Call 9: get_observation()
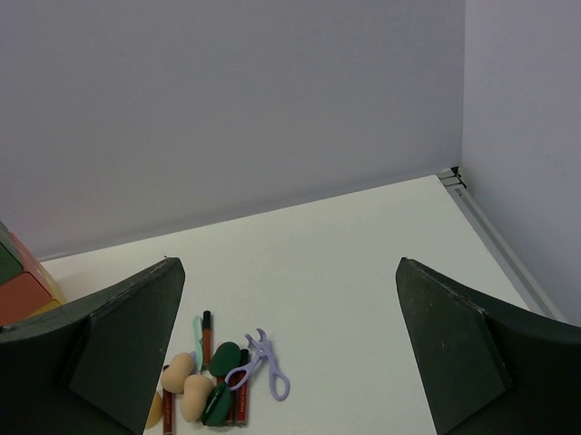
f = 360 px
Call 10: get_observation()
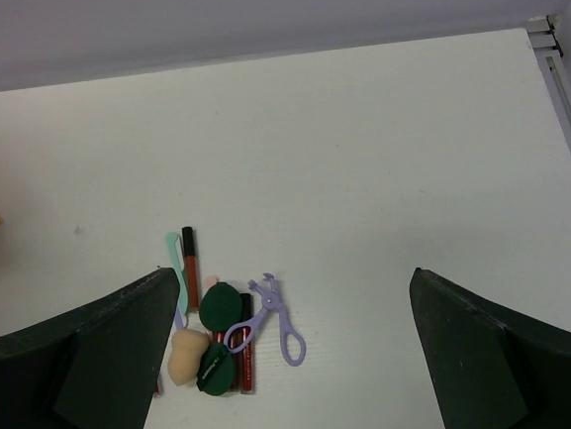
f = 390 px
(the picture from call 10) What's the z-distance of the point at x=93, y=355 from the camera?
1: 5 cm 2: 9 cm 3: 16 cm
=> 2
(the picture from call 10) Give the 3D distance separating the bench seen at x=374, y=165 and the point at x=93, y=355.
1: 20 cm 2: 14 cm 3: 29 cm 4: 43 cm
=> 4
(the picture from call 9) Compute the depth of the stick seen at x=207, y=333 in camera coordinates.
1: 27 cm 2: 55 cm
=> 2
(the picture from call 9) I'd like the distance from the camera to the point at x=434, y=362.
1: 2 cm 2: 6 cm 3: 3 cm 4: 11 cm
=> 4
